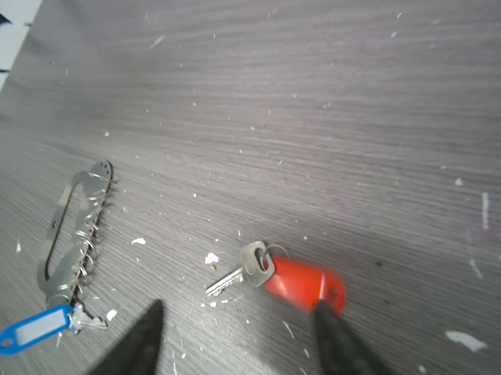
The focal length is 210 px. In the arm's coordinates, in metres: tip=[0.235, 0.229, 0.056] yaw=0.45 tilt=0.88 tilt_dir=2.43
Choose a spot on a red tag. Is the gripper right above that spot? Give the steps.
Red tag: pixel (304, 283)
Spot straight below the gripper: (268, 296)
Offset right in the image: about 0.024 m
Offset up in the image: about 0.008 m
Image right, in the arm's axes = (cos(yaw), sin(yaw)) = (cos(0.45), sin(0.45)) = (0.900, 0.435)
Image up, in the arm's axes = (-sin(yaw), cos(yaw)) = (-0.435, 0.900)
Move = offset right * image right + offset up * image up = 0.024 * (0.900, 0.435) + 0.008 * (-0.435, 0.900) = (0.018, 0.018) m
New position = tip + move = (0.235, 0.229) + (0.018, 0.018) = (0.253, 0.247) m
Distance to move = sqrt(0.018^2 + 0.018^2) = 0.025 m
Lined up (within 0.02 m)? 0.025 >= 0.02, so no
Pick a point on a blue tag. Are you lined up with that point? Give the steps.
Blue tag: pixel (33, 327)
Spot straight below the gripper: (268, 296)
Offset right in the image: about -0.199 m
Offset up in the image: about -0.027 m
Image right, in the arm's axes = (cos(yaw), sin(yaw)) = (cos(0.45), sin(0.45)) = (0.900, 0.435)
Image up, in the arm's axes = (-sin(yaw), cos(yaw)) = (-0.435, 0.900)
Move = offset right * image right + offset up * image up = -0.199 * (0.900, 0.435) + (-0.027) * (-0.435, 0.900) = (-0.167, -0.111) m
New position = tip + move = (0.235, 0.229) + (-0.167, -0.111) = (0.068, 0.118) m
Distance to move = sqrt((-0.167)^2 + (-0.111)^2) = 0.201 m
Lined up (within 0.02 m)? 0.201 >= 0.02, so no
